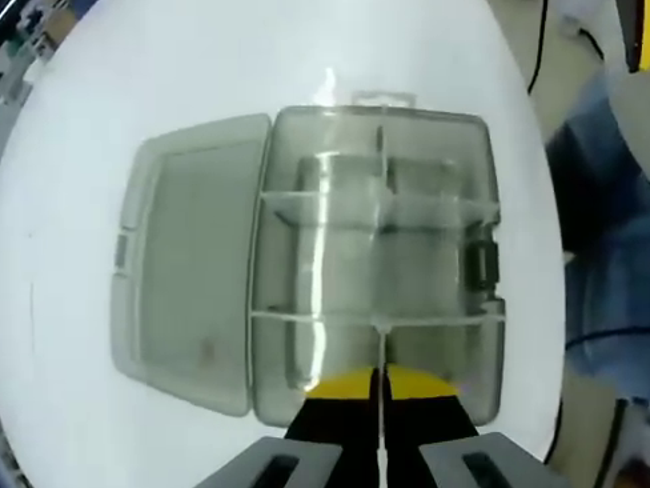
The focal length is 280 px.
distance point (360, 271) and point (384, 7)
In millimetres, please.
273 mm
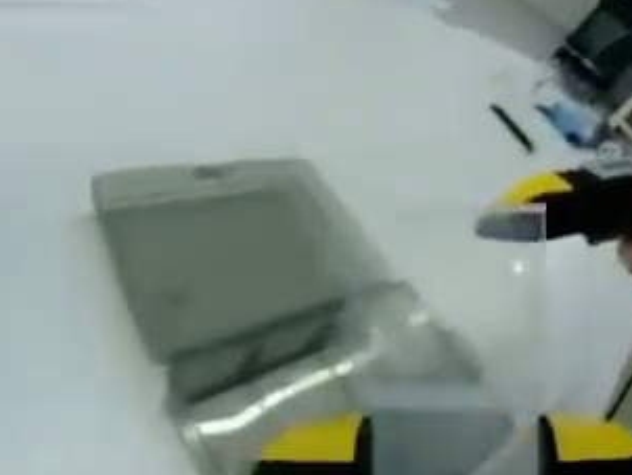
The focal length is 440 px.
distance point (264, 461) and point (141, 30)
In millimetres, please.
420 mm
